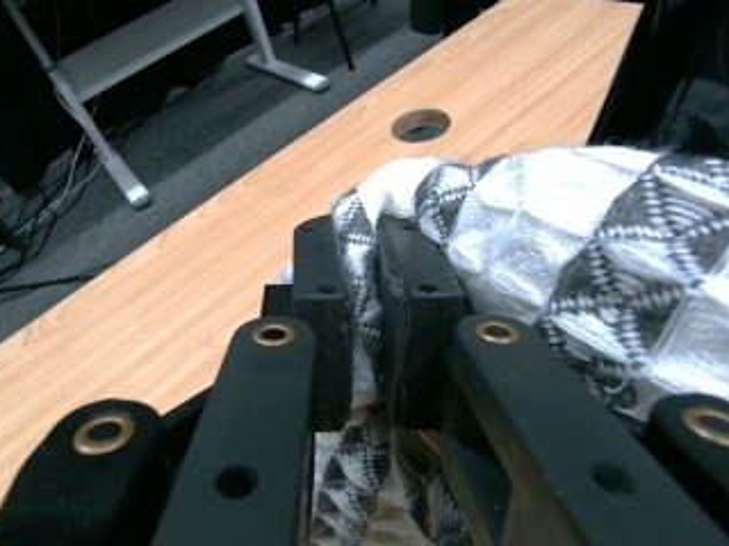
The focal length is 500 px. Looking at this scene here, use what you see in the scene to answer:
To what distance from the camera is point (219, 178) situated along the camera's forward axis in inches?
63.47

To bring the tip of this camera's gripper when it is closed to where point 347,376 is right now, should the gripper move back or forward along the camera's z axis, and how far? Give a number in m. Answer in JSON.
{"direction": "back", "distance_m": 0.023}

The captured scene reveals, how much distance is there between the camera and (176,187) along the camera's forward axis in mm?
1621

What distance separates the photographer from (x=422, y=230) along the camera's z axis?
103 mm

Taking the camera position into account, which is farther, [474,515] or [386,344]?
[386,344]

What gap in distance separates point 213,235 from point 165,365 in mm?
118

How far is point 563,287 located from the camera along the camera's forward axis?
8.9 cm

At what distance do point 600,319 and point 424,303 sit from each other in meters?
0.030

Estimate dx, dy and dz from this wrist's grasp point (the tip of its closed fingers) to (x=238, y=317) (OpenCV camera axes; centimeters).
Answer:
(-7.9, 3.4, 21.4)

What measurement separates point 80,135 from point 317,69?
96.3cm

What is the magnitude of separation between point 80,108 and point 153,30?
385 mm

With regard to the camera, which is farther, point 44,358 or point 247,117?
point 247,117

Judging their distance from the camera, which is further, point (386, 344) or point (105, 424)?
point (386, 344)

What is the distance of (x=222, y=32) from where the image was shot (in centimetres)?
214.2

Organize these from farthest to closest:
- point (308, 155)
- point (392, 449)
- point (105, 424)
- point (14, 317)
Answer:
1. point (14, 317)
2. point (308, 155)
3. point (392, 449)
4. point (105, 424)

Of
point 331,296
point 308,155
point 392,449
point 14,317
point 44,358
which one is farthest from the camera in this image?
point 14,317

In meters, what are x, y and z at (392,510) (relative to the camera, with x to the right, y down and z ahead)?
(0.006, 0.051, 0.105)

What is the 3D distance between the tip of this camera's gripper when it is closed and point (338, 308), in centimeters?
2.9

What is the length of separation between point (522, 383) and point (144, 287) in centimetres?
34.5

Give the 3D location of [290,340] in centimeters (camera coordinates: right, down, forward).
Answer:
(-1.1, 1.0, 7.3)

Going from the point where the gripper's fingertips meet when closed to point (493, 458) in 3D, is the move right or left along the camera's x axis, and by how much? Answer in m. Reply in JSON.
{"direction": "right", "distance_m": 0.024}

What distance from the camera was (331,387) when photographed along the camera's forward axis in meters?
0.084

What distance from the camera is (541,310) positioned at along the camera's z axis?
0.090 m

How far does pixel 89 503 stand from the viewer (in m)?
0.048

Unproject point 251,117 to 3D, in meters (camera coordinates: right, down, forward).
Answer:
(-0.428, -0.588, 1.832)

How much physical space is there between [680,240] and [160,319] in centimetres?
31.8

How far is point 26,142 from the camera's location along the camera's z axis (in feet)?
5.659
